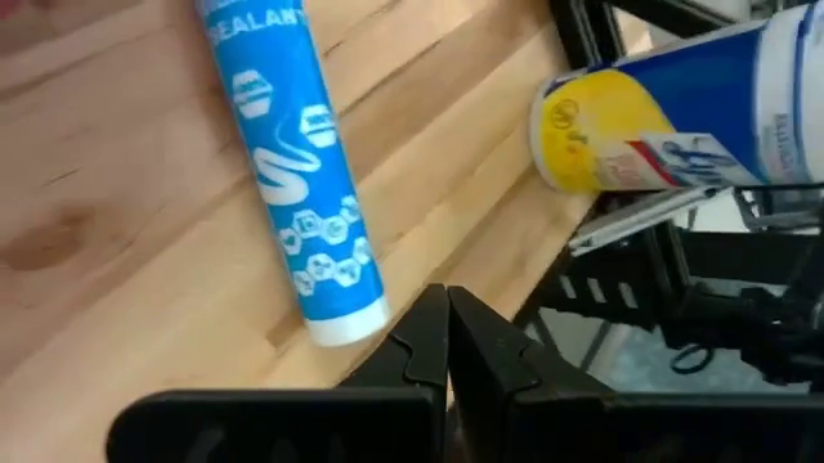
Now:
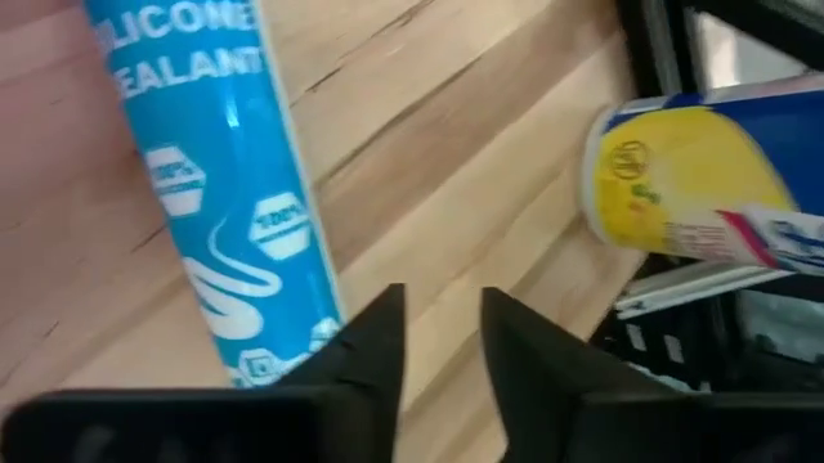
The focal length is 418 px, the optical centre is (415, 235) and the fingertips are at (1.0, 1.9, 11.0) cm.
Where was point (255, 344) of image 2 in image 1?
[301, 207]
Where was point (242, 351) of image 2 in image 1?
[293, 212]
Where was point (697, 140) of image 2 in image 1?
[609, 93]
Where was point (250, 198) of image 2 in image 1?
[300, 105]
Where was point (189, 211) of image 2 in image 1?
[261, 112]
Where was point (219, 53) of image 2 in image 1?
[282, 11]
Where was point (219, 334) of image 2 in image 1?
[274, 203]
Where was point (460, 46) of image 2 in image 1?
[429, 29]
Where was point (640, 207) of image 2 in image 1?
[575, 149]
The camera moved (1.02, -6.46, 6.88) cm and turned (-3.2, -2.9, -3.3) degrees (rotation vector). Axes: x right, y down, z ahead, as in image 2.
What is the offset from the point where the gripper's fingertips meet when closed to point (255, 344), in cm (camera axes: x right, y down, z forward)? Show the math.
Same point in image 1: (301, 207)
Lens distortion: small
With the camera's turn undone = (301, 207) rotated by (3.2, 2.9, 3.3) degrees = (325, 178)
Disparity in y = 178 - 344 = -166 px
Pixels from centre = 178 - 235 = -57 px
Depth = (focal length * move down - pixels from centre * move ahead) / disparity = (418 * (-6.46) - (-57) * 6.88) / (-166) = (-2700.28 - (-392.16)) / (-166) = -2308.12 / (-166) = 13.9 cm
Right of the camera = (x - centre x) * depth / focal length = (255 - 415) * 13.9 / 418 = -5.3 cm
Down from the camera = (y - centre y) * depth / focal length = (344 - 235) * 13.9 / 418 = 3.6 cm
From the fingertips = (right, down, depth) - fingertips = (-5.3, 3.6, 13.9) - (1.0, 1.9, 11.0) = (-6.3, 1.7, 2.9) cm
Between the fingers? no
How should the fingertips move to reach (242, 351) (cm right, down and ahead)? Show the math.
Same point in image 1: (293, 212)
Lens distortion: small
With the camera's turn undone = (293, 212) rotated by (3.2, 2.9, 3.3) degrees = (317, 183)
Disparity in y = 183 - 351 = -168 px
Pixels from centre = 183 - 235 = -52 px
Depth = (focal length * move down - pixels from centre * move ahead) / disparity = (418 * (-6.46) - (-52) * 6.88) / (-168) = (-2700.28 - (-357.76)) / (-168) = -2342.52 / (-168) = 13.9 cm
Right of the camera = (x - centre x) * depth / focal length = (242 - 415) * 13.9 / 418 = -5.8 cm
Down from the camera = (y - centre y) * depth / focal length = (351 - 235) * 13.9 / 418 = 3.9 cm
From the fingertips = (right, down, depth) - fingertips = (-5.8, 3.9, 13.9) - (1.0, 1.9, 11.0) = (-6.8, 2.0, 2.9) cm
Between the fingers? no
